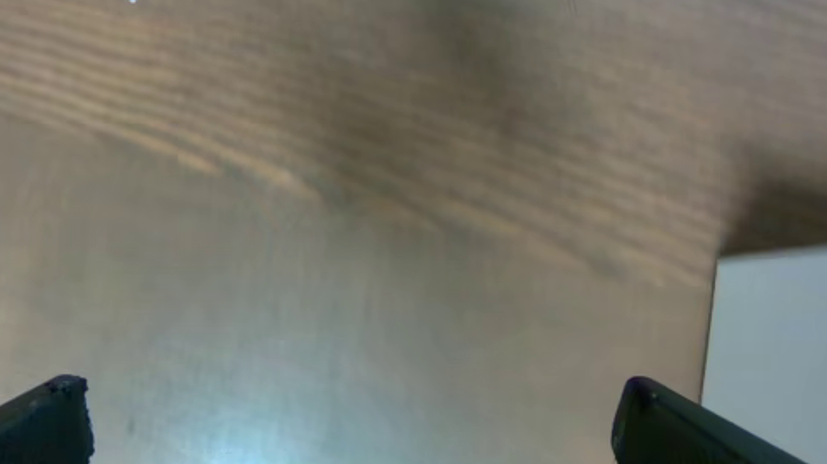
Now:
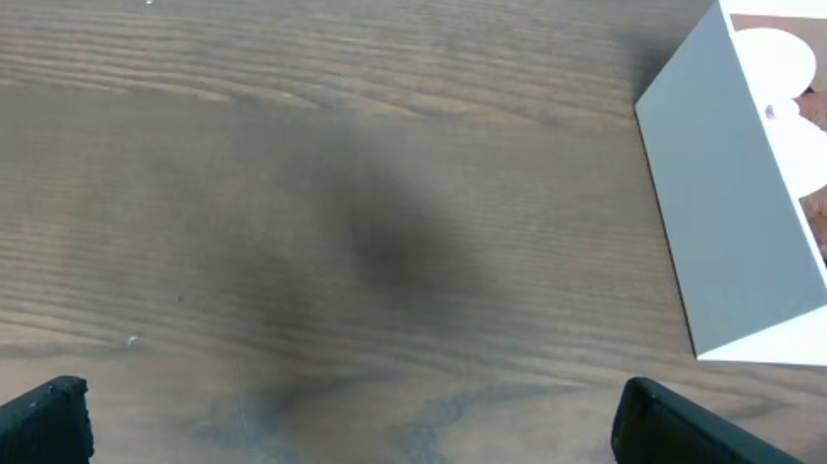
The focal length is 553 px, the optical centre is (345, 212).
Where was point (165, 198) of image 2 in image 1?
[127, 297]
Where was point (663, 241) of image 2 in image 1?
hidden
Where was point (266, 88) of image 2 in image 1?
[263, 159]
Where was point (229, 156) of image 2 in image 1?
[206, 252]
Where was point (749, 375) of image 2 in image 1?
out of view
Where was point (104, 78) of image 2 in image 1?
[70, 113]
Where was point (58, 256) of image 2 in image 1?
[6, 351]
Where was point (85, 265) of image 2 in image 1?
[35, 367]
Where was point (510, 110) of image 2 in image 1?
[559, 240]
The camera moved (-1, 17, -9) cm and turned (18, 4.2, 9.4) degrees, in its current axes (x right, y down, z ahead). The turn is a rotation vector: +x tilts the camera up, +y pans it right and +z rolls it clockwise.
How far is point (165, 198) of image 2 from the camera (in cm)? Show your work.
In image 1: (127, 297)
Lens distortion: small
With the camera's turn undone = (127, 297) rotated by (-18, -4.2, -9.4) degrees = (84, 542)
Shift in y = 542 − 198 = 344 px
Pixels from centre = 542 − 212 = 330 px
Depth = (focal length × move down − pixels from centre × move ahead) / shift = (553 × 17 − 330 × (-9)) / 344 = (9401 − (-2970)) / 344 = 12371 / 344 = 36.0 cm
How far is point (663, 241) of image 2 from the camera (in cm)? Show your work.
In image 1: hidden, so can't triangulate
Estimated depth ≈ 35.2 cm
